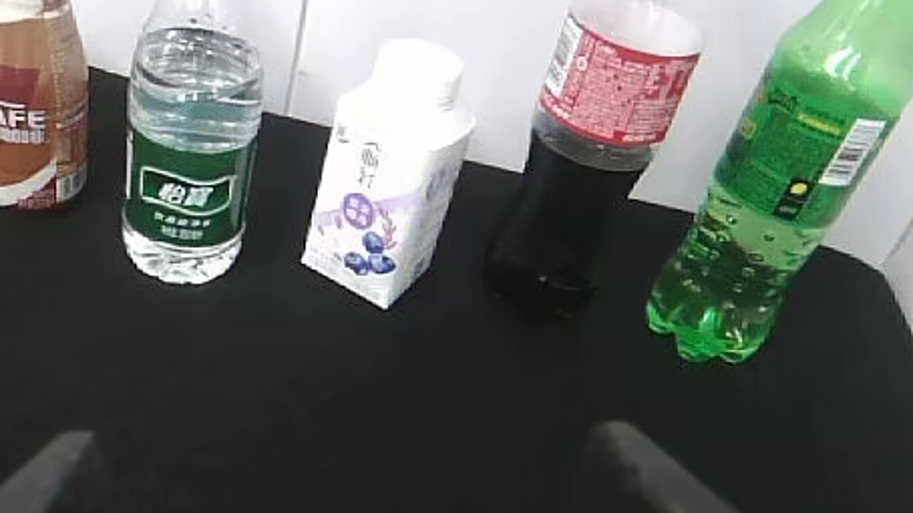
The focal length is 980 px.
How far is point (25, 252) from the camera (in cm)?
46.9
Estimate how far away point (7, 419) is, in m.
0.388
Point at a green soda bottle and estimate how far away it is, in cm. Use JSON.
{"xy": [781, 137], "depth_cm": 43.5}
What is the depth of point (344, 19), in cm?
59.7
